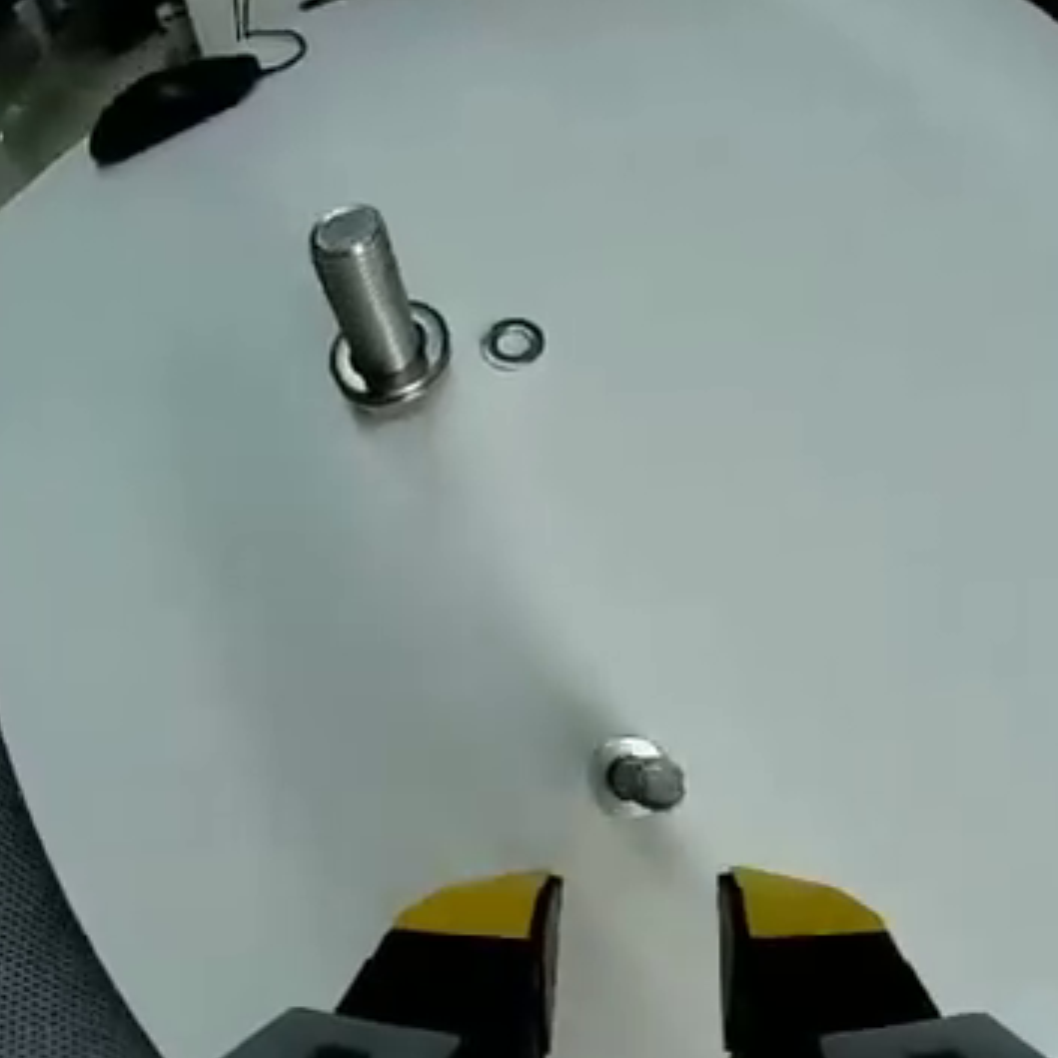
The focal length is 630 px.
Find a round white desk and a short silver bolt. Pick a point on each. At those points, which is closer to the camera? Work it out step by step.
Round white desk: at (960, 478), depth ≈ 19.0 cm
Short silver bolt: at (639, 771), depth ≈ 16.0 cm
Depths: 16.0 < 19.0
Closer: short silver bolt
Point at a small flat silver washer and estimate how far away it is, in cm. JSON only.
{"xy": [517, 343], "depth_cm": 19.3}
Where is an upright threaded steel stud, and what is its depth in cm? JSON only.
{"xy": [370, 307], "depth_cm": 14.0}
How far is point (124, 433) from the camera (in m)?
0.18
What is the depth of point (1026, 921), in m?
0.15
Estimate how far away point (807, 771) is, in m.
0.17
